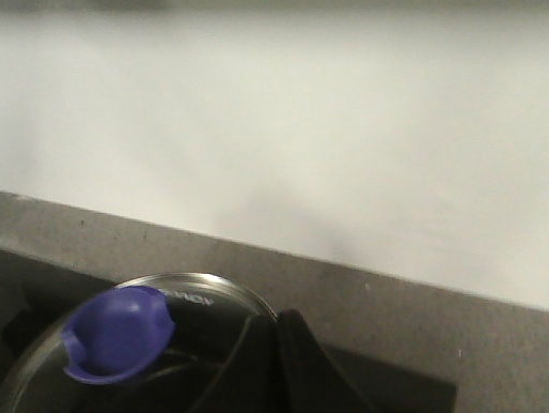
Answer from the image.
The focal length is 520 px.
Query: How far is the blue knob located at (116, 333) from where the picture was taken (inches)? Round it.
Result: Relative to the camera, the blue knob located at (116, 333) sits at a depth of 11 in.
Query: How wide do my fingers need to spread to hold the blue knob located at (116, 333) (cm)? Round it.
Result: The span of the blue knob located at (116, 333) from edge to edge is 6 cm.
